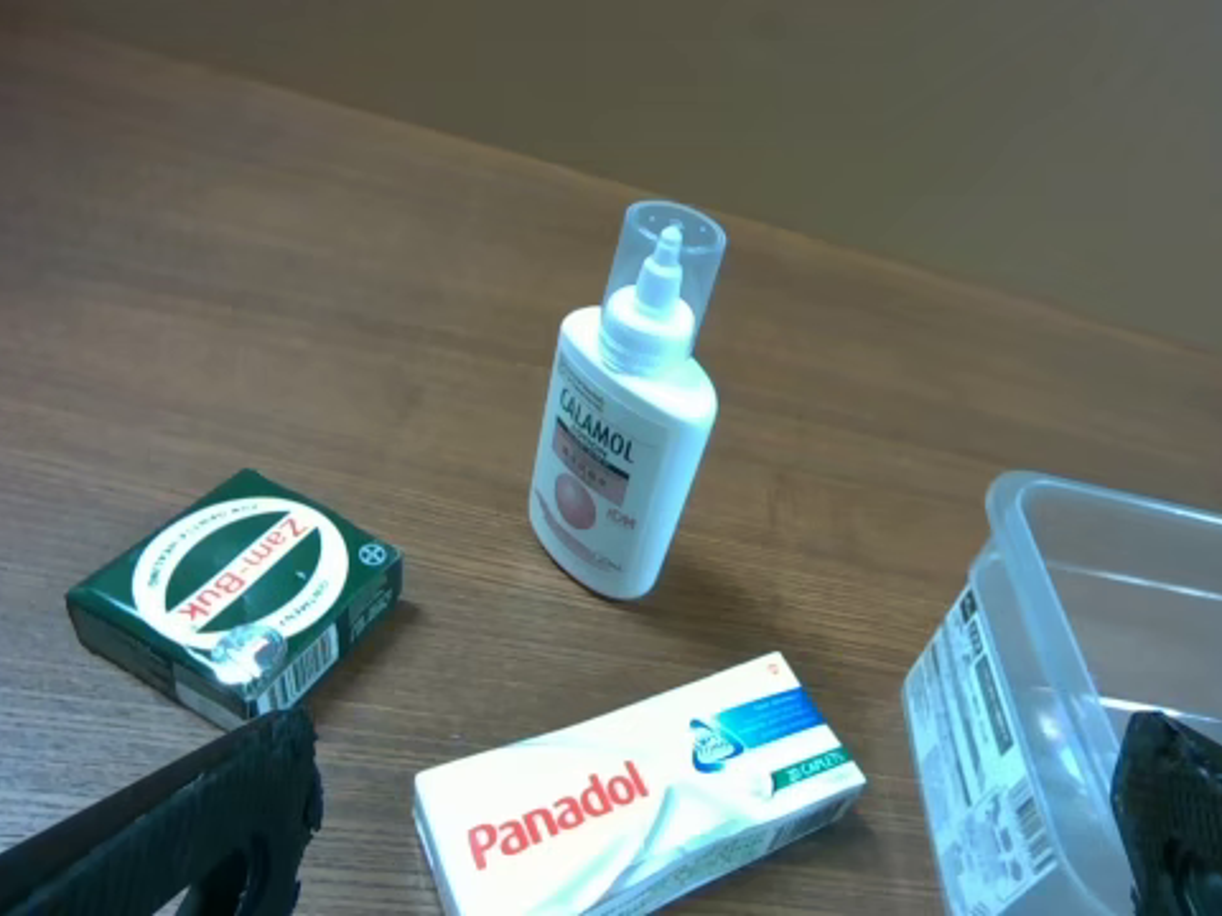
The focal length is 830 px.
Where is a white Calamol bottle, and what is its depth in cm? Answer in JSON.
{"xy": [627, 423], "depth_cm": 25.3}
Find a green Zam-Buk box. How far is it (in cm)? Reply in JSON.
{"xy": [230, 609], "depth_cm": 23.0}
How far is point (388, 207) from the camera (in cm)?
47.3
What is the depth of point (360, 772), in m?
0.232
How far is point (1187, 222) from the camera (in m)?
0.606
